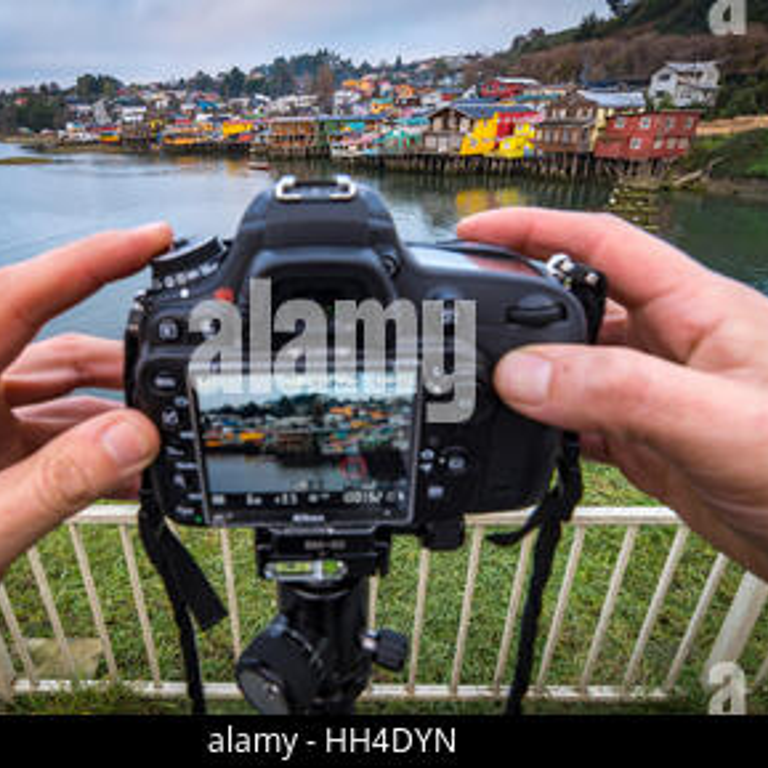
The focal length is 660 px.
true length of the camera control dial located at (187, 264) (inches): 1
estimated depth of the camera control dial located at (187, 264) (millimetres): 208
